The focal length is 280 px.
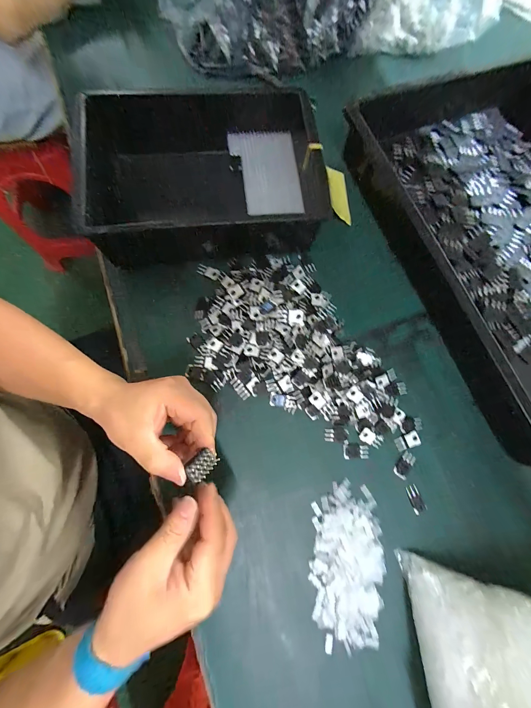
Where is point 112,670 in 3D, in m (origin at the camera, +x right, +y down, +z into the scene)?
(-0.117, 0.243, 0.212)

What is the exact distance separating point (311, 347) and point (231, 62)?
52.0 cm

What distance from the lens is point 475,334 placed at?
385 mm

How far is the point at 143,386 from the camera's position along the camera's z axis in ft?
0.882

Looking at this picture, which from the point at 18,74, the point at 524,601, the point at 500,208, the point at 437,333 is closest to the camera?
the point at 524,601

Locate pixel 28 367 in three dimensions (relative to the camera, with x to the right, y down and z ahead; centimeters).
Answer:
(-25.1, 1.5, 29.3)

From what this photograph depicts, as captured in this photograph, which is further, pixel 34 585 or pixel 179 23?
pixel 179 23

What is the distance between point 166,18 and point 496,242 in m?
0.644

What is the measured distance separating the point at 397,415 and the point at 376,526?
134 mm

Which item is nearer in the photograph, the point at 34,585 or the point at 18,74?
the point at 34,585

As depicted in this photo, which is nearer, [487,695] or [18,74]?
[487,695]

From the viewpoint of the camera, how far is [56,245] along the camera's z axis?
1008 millimetres

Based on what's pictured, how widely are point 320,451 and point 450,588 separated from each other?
0.607 feet

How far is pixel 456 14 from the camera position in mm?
494

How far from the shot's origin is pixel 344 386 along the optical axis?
0.342 meters

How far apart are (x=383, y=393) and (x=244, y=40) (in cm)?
58.9

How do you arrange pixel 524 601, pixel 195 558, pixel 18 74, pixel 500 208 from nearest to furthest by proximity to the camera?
pixel 195 558 < pixel 524 601 < pixel 500 208 < pixel 18 74

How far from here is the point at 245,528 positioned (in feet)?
1.178

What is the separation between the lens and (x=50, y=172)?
768mm

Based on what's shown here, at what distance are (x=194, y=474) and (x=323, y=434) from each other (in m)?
0.175

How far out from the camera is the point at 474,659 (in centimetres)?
25.0

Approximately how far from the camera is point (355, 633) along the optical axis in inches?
11.90

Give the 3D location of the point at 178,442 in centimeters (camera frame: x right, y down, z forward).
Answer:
(-9.0, 9.2, 28.5)
